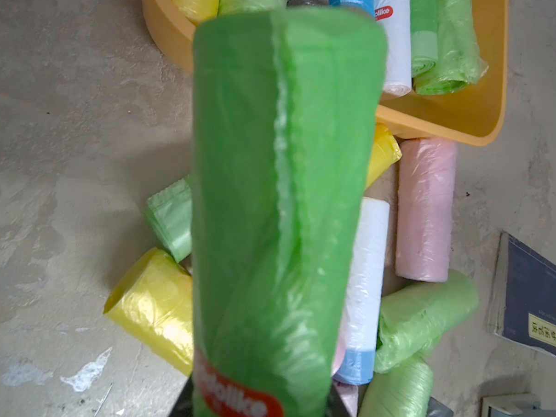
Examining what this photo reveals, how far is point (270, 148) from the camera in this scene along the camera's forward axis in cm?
5.1

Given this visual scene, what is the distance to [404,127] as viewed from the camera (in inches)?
9.67

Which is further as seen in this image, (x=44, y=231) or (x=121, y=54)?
(x=121, y=54)

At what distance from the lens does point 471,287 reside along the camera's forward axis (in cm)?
33.3

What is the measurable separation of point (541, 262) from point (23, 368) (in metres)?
0.632

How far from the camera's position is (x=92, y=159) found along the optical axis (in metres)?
0.192

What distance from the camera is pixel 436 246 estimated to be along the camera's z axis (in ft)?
1.012

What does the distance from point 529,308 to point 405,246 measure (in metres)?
0.288

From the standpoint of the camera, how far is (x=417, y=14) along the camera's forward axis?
0.964 feet

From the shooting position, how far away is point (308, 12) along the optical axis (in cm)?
5.0

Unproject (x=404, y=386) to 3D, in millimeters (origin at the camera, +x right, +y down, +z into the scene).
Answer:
(112, 148, 286)

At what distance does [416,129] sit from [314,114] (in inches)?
9.00

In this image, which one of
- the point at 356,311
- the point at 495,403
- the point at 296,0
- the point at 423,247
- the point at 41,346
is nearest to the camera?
the point at 41,346

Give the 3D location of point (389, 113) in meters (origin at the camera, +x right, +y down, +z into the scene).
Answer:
(0.080, -0.065, 0.229)

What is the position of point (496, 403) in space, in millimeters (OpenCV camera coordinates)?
(272, 228, 412)

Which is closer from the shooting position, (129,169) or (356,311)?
(129,169)

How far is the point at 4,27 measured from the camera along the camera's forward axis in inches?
6.47

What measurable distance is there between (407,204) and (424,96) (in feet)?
0.408

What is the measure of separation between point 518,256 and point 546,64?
1.027 feet

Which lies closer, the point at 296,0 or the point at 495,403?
the point at 296,0

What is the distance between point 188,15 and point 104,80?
0.225ft

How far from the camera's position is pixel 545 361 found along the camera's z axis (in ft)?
1.687

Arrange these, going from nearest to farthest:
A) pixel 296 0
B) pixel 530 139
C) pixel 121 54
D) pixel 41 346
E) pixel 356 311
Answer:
1. pixel 41 346
2. pixel 121 54
3. pixel 296 0
4. pixel 356 311
5. pixel 530 139
